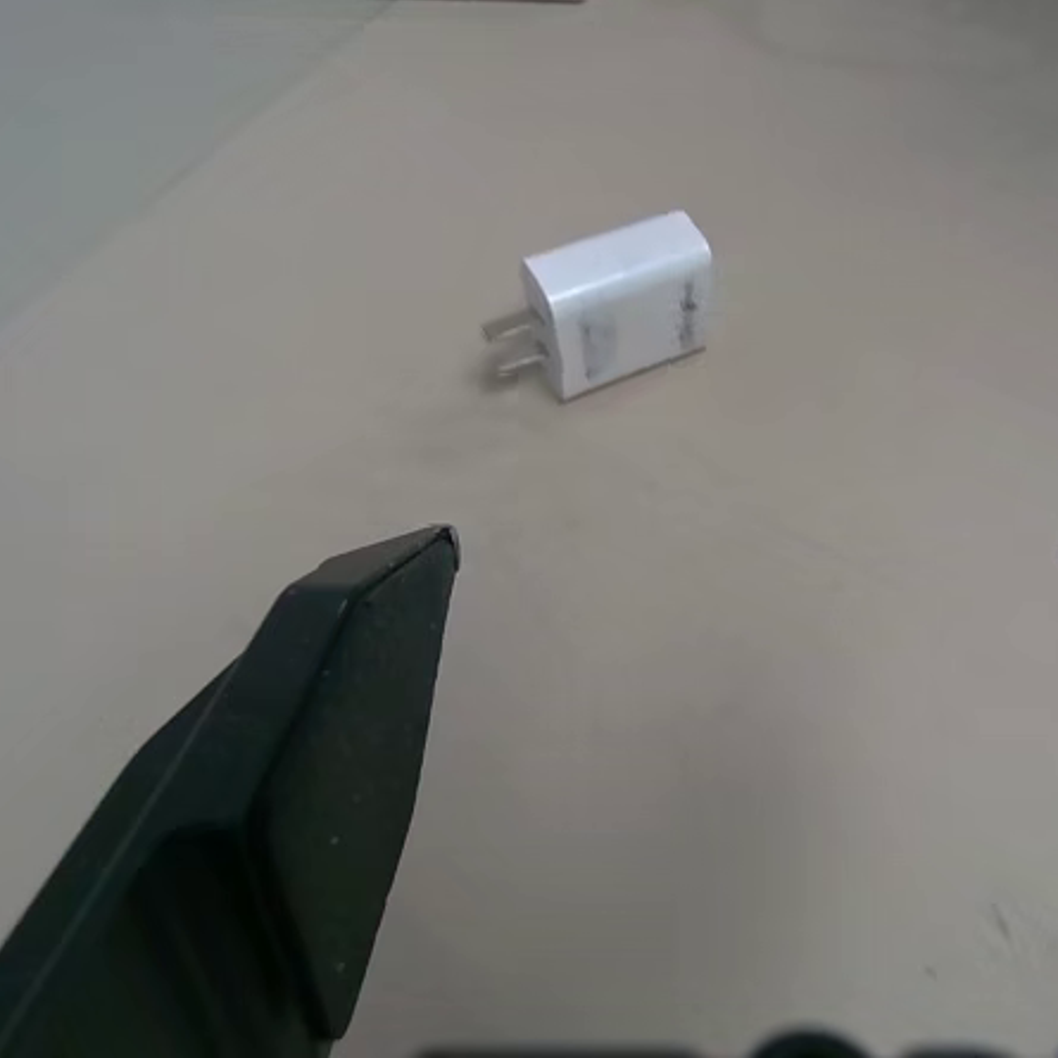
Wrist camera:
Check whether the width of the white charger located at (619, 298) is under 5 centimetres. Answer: yep
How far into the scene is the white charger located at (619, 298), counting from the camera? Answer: Somewhere near 217 millimetres.
